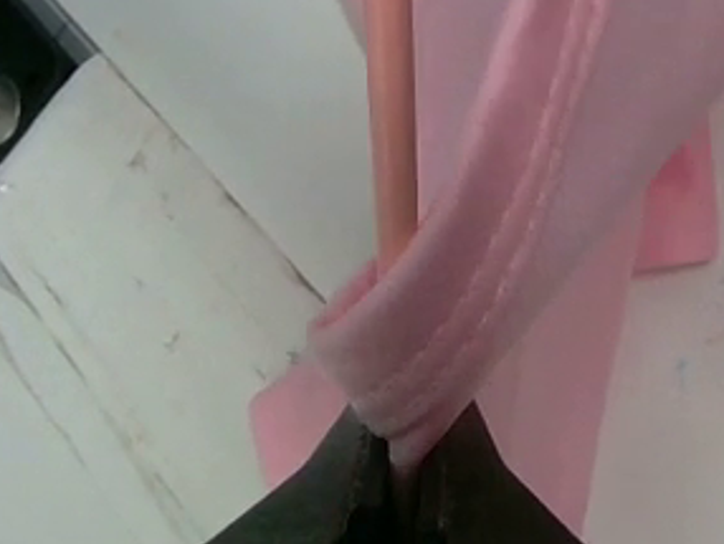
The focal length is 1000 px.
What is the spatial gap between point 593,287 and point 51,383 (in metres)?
0.213

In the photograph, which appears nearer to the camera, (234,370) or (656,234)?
(656,234)

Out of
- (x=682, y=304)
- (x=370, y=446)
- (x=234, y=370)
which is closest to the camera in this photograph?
(x=370, y=446)

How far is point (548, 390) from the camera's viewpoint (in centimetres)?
28.1

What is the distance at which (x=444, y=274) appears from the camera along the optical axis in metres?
0.112

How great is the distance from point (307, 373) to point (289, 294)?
0.028m

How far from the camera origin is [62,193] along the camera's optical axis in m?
0.392

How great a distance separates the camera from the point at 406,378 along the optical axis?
4.42 inches

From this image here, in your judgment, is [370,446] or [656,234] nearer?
[370,446]

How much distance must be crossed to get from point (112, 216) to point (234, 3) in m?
0.090

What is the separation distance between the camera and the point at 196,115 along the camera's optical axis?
1.213 feet

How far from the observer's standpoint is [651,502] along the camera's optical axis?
28.4cm

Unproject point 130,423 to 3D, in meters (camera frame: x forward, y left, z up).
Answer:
(0.367, 0.082, -0.054)

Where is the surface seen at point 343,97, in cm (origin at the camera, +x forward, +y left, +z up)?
(34.4, 0.6, 6.0)

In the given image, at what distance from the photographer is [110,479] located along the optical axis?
372 millimetres

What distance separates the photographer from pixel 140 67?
0.383m

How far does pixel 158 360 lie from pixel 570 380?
0.507 feet

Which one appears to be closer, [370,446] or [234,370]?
[370,446]

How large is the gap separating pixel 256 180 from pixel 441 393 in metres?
0.250

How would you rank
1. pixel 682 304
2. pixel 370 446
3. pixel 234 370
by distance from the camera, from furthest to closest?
pixel 234 370 → pixel 682 304 → pixel 370 446

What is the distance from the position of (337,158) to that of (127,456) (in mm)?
133

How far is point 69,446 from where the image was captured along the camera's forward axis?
382 millimetres

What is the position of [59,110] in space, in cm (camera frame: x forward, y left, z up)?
(39.7, 11.6, 6.2)
